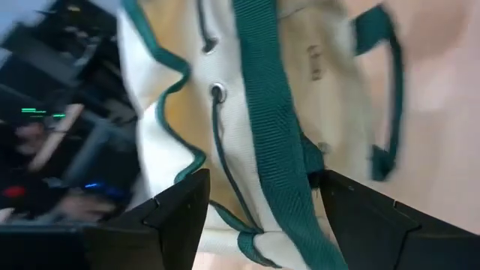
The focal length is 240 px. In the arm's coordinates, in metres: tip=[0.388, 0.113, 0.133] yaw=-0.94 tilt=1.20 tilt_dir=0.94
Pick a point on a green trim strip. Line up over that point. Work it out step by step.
Green trim strip: pixel (275, 130)
Going straight down, the gripper lands at: (264, 179)
Error right in the picture ~ 0.017 m
Error up in the picture ~ 0.008 m
Picture right, in the arm's axes = (cos(yaw), sin(yaw)) = (cos(-0.94), sin(-0.94)) = (0.590, -0.808)
Picture up, in the arm's axes = (-sin(yaw), cos(yaw)) = (0.808, 0.590)
Move = error right * picture right + error up * picture up = 0.017 * (0.590, -0.808) + 0.008 * (0.808, 0.590) = (0.016, -0.009) m
New position = tip + move = (0.388, 0.113) + (0.016, -0.009) = (0.404, 0.104) m
Distance to move = sqrt(0.016**2 + (-0.009)**2) = 0.018 m
Lined up before the move (within 0.02 m)? 0.018 < 0.02, so yes
